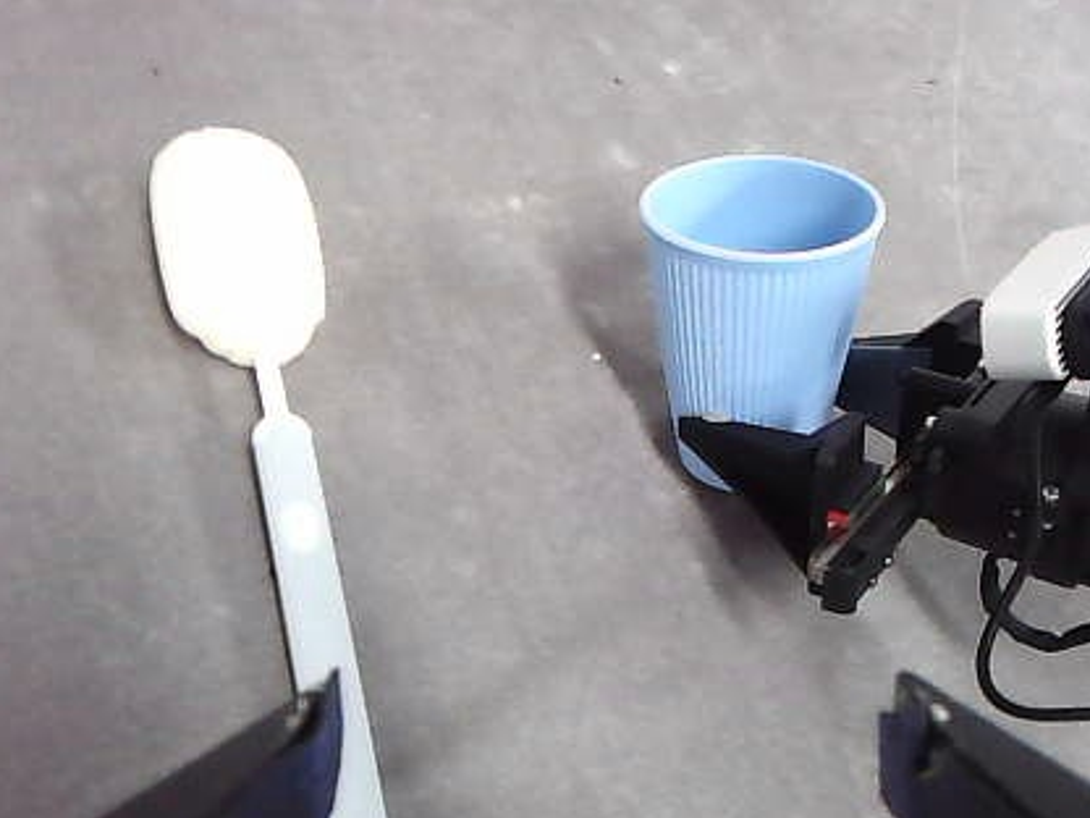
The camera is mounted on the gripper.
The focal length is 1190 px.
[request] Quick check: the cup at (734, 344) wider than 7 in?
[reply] No.
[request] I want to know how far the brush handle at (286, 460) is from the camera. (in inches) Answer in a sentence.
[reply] From the viewpoint of this photo, the brush handle at (286, 460) is 15.3 in away.
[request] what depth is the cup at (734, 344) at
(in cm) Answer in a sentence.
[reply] From the lens, the cup at (734, 344) is about 40.9 cm away.
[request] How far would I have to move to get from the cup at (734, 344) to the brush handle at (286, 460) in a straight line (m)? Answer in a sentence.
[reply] The distance of the cup at (734, 344) from the brush handle at (286, 460) is about 0.155 m.
